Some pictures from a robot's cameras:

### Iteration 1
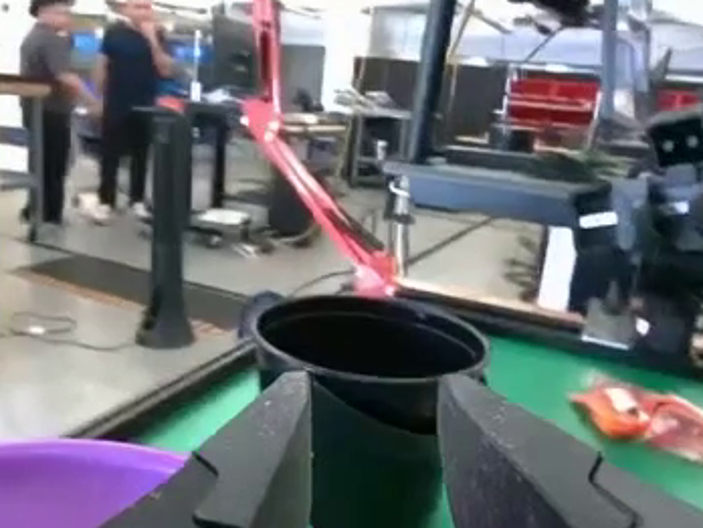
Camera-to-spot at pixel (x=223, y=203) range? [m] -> 5.20 m
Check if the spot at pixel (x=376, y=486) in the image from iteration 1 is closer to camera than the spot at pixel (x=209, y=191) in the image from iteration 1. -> Yes
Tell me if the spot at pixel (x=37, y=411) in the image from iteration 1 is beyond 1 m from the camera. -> Yes

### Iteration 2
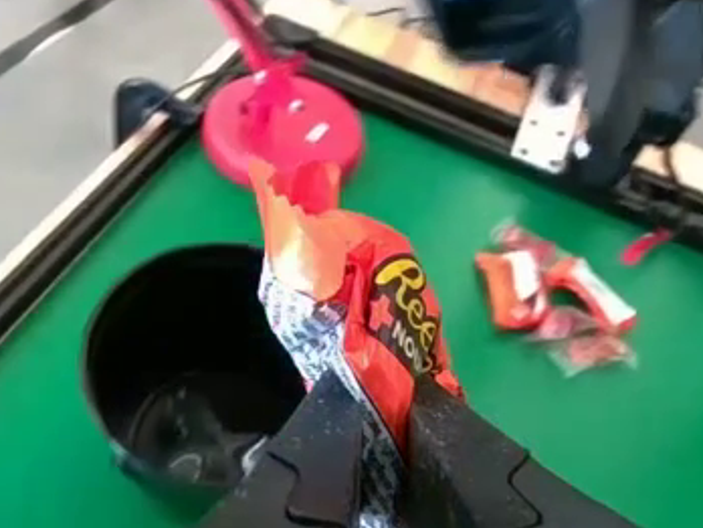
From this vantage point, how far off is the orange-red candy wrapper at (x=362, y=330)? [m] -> 0.10 m
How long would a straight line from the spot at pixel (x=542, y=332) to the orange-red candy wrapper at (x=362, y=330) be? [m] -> 0.46 m
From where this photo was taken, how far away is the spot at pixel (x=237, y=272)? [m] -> 0.39 m

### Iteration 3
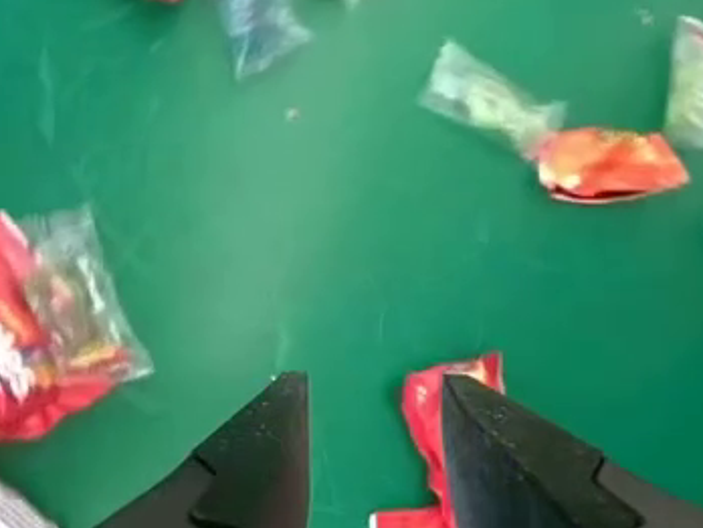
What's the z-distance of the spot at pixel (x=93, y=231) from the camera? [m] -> 0.27 m
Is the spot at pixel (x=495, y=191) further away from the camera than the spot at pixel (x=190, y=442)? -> Yes
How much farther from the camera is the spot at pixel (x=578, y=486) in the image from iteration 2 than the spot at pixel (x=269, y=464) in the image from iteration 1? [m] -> 0.38 m
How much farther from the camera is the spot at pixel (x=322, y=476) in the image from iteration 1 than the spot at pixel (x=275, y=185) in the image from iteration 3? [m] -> 0.05 m

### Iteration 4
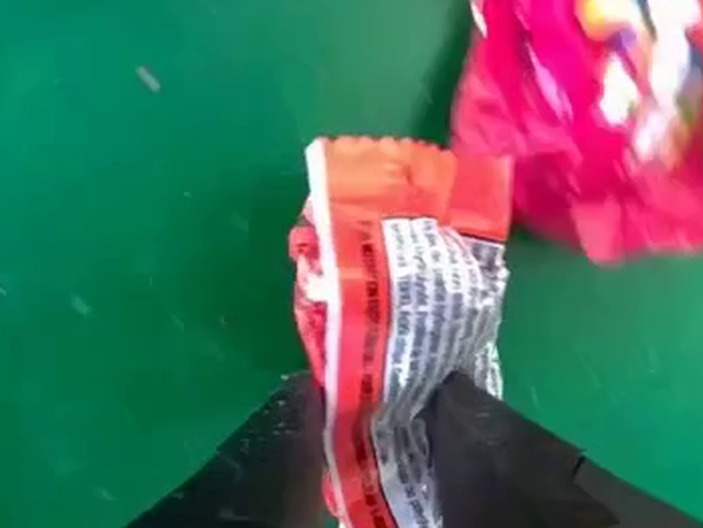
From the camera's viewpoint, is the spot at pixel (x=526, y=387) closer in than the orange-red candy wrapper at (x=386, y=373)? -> No
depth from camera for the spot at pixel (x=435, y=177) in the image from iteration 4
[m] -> 0.09 m

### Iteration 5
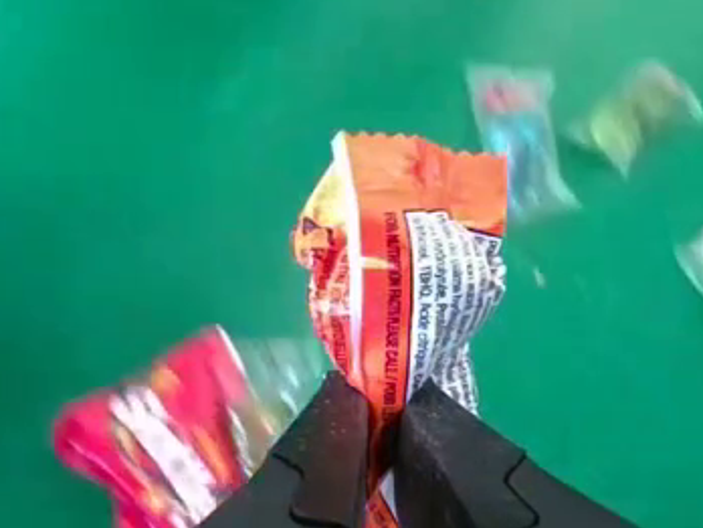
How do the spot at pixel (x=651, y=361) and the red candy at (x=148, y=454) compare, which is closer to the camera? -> The red candy at (x=148, y=454)
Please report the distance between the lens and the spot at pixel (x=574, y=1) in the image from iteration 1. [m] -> 1.32 m
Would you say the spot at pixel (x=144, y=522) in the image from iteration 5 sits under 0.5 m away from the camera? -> Yes
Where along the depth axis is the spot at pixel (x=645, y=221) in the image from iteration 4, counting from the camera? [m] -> 0.11 m
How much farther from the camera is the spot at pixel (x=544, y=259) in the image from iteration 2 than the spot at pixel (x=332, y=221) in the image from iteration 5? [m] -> 0.49 m
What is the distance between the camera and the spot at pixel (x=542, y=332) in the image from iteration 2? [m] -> 0.53 m
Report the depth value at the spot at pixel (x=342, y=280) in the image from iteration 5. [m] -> 0.09 m
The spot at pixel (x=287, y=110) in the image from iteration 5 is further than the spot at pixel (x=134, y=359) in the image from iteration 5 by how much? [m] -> 0.04 m
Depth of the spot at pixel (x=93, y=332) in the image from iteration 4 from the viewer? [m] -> 0.10 m
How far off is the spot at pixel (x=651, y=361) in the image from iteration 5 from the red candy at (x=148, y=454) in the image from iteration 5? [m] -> 0.21 m
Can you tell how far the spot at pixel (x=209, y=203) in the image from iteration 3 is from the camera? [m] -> 0.29 m
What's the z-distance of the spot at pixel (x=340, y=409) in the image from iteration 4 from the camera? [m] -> 0.09 m
